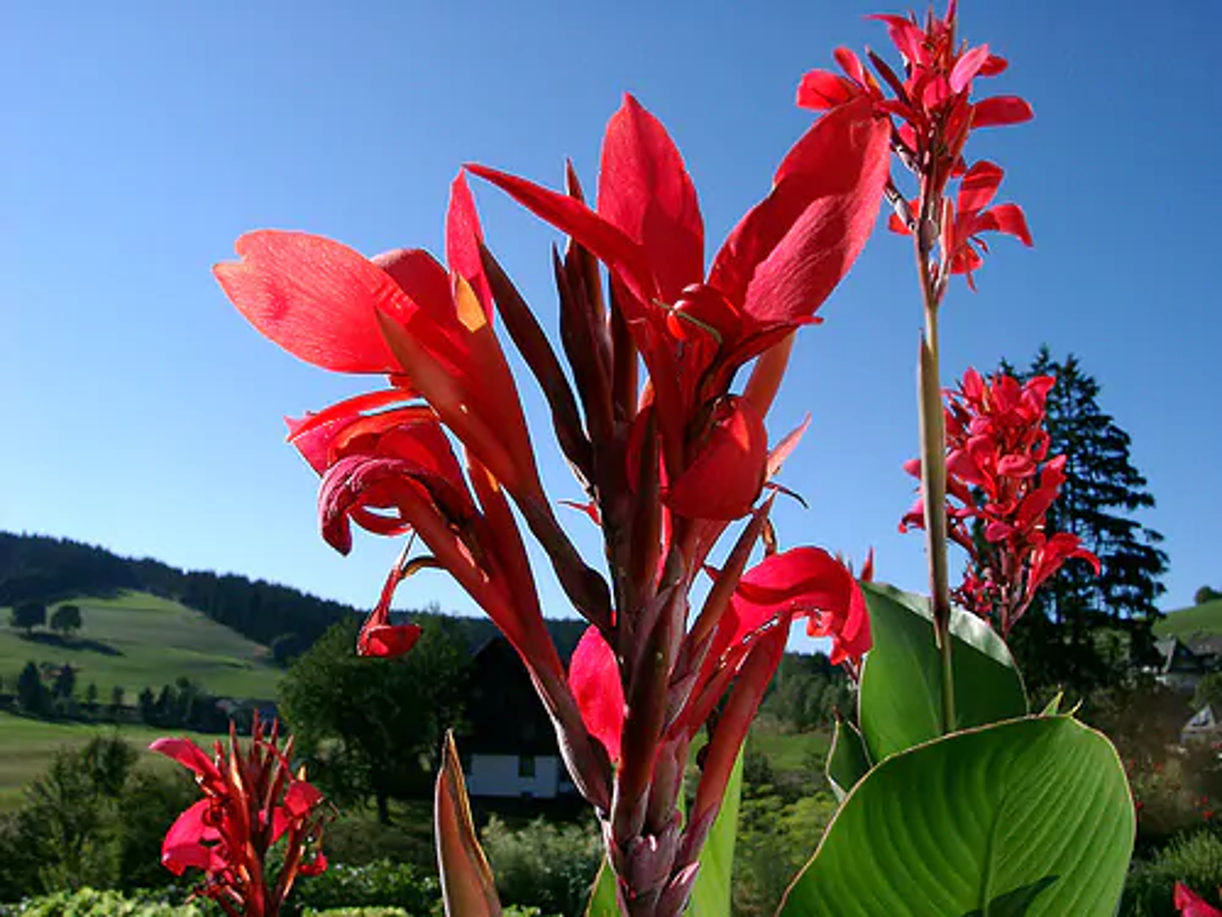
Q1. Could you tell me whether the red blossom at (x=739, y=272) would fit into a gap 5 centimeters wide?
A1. nope

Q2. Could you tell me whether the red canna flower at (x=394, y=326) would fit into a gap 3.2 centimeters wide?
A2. nope

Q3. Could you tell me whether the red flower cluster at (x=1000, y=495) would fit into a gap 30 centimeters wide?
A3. yep

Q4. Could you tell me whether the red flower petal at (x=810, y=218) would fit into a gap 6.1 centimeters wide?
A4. yep

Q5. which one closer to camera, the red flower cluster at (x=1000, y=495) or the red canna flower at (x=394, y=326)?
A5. the red canna flower

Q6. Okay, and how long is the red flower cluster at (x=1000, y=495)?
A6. 23.7 centimeters

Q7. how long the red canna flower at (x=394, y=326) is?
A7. 11.1 centimeters

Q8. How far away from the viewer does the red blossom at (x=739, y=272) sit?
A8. 47.5 centimeters

